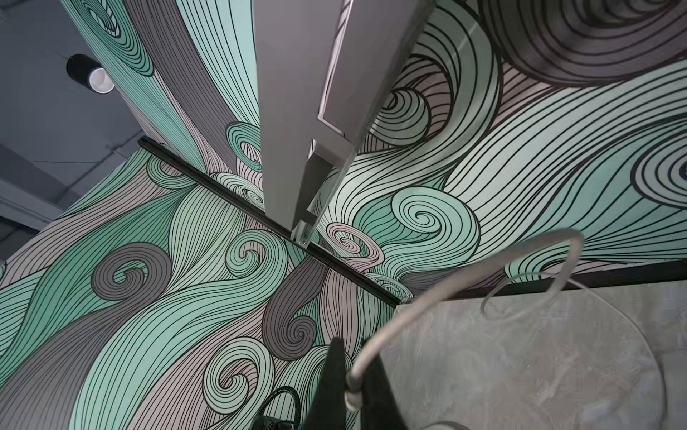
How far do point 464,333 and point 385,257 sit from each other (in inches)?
9.02

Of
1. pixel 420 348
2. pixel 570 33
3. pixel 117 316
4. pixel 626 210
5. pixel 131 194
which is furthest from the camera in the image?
pixel 131 194

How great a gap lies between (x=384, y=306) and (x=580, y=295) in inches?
23.89

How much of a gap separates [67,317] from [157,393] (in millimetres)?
291

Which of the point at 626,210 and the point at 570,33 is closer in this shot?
the point at 570,33

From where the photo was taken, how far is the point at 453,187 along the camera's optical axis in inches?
13.43

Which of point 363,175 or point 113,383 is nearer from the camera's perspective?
point 363,175

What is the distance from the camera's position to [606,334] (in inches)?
10.00

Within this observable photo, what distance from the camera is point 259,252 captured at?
79.7 centimetres

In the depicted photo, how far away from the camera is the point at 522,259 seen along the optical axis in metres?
0.365

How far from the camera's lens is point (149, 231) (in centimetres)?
73.1

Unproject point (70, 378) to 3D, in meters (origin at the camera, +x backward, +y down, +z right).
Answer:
(-0.573, 0.366, -0.664)

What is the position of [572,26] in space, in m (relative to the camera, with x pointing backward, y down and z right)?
(-0.175, -0.126, 0.162)

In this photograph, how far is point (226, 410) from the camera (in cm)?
63.4

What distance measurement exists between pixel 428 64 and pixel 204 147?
643 millimetres

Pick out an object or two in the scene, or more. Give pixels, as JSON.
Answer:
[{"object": "thin cable", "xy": [482, 270]}]

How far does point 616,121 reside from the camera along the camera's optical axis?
204mm

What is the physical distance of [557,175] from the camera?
0.260m
